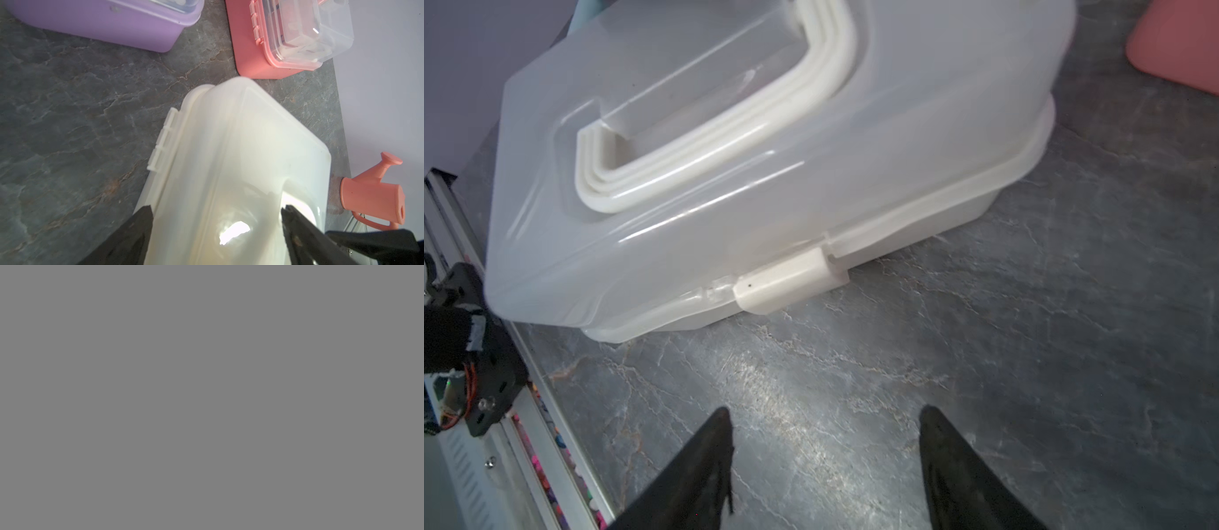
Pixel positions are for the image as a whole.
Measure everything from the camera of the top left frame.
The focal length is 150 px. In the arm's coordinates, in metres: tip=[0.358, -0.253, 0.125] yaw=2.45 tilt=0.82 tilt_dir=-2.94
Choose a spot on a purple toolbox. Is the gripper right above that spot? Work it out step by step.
Purple toolbox: pixel (103, 22)
Where the gripper would land: (214, 214)
Gap right in the image: about -0.072 m
Gap up in the image: about 0.144 m
Image right, in the arm's axes = (cos(yaw), sin(yaw)) = (cos(2.45), sin(2.45)) = (-0.770, 0.638)
Image up, in the arm's axes = (-sin(yaw), cos(yaw)) = (-0.638, -0.770)
Move = gap right * image right + gap up * image up = -0.072 * (-0.770, 0.638) + 0.144 * (-0.638, -0.770) = (-0.036, -0.157) m
Goal = tip + move = (0.358, -0.253) + (-0.036, -0.157) = (0.322, -0.410) m
Distance to move = sqrt((-0.036)^2 + (-0.157)^2) = 0.161 m
Lined up (within 0.02 m)? 0.161 >= 0.02, so no
